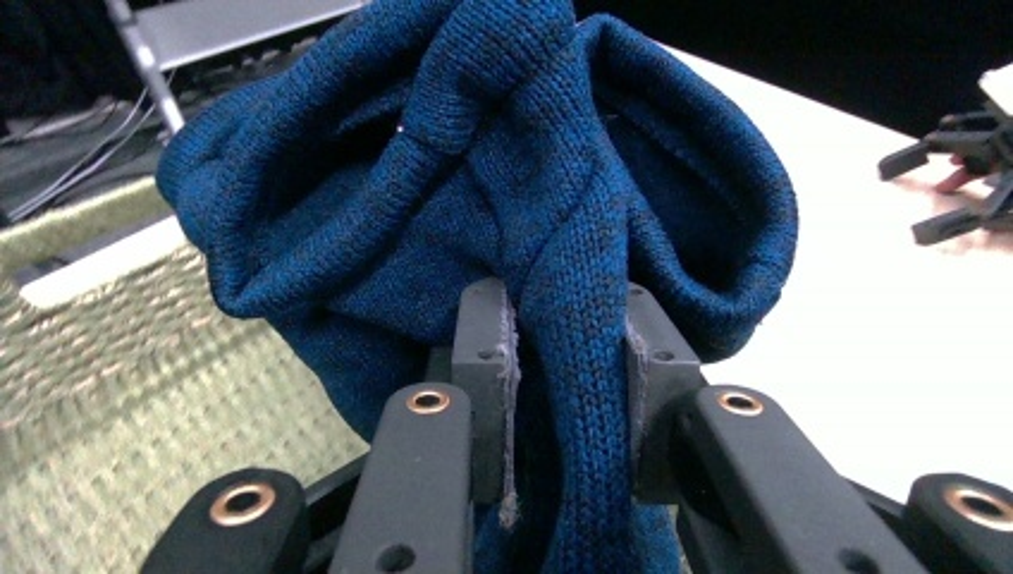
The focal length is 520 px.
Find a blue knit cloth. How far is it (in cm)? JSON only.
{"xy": [483, 139], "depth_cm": 9.4}
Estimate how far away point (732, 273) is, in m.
0.11
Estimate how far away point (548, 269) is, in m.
0.09
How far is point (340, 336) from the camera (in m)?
0.12
